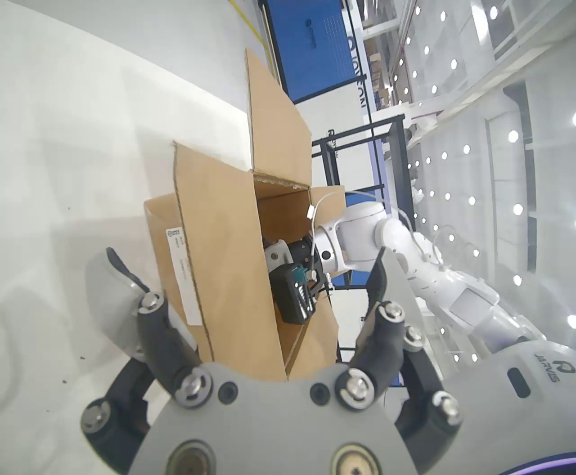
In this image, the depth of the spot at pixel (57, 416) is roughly 16.3 centimeters.
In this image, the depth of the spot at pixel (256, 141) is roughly 21.1 centimeters.
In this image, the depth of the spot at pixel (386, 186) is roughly 286.3 centimeters.
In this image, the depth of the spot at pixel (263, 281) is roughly 20.0 centimeters.
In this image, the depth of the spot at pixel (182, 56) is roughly 123.5 centimeters.
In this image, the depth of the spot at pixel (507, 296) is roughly 370.6 centimeters.
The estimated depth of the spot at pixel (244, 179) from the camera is 18.6 centimeters.
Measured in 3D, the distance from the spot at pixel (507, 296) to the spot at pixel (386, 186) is 345.3 centimeters.
